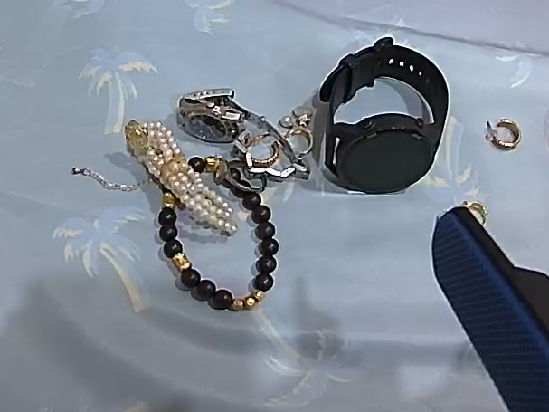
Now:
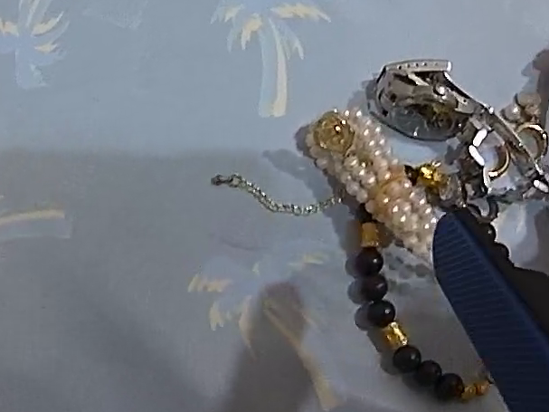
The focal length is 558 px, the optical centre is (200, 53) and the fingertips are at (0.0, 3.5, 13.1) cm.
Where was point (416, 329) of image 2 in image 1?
[197, 259]
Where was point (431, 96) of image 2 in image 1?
[209, 111]
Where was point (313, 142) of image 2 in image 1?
[130, 144]
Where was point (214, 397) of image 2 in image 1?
[66, 305]
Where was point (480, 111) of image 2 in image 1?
[258, 121]
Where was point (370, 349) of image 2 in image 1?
[168, 274]
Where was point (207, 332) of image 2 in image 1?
[63, 262]
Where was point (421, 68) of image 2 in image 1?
[211, 95]
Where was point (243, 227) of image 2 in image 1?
[89, 199]
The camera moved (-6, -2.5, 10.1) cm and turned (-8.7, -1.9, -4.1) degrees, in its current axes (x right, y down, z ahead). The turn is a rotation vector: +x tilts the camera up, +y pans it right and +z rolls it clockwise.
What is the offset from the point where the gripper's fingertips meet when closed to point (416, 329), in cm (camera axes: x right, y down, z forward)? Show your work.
In image 1: (197, 259)
Lens distortion: too large to triangulate
Depth by eye ~ 13.9 cm
Right of the camera ~ 6.3 cm
Down from the camera ~ 8.0 cm
From the fingertips = (right, down, depth) - fingertips = (6.3, 8.0, 13.9) - (0.0, 3.5, 13.1) = (6.3, 4.5, 0.8) cm
Between the fingers? no
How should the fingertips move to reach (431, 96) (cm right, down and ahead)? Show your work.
In image 1: (209, 111)
Lens distortion: large, but it has little effect on this depth
Corrected for the turn = (209, 111) rotated by (8.7, 1.9, 4.1) degrees = (226, 27)
Shift in x = 226 - 431 = -205 px
Pixels from centre = 226 - 200 = 26 px
Depth = (focal length * move right - pixels from centre * move ahead) / shift = (558 * (-6) - 26 * 10.1) / (-205) = (-3348 - 262.6) / (-205) = -3610.6 / (-205) = 17.6 cm
Right of the camera ~ 7.8 cm
Down from the camera ~ 1.5 cm
From the fingertips = (right, down, depth) - fingertips = (7.8, 1.5, 17.6) - (0.0, 3.5, 13.1) = (7.8, -2.0, 4.5) cm
Between the fingers? no
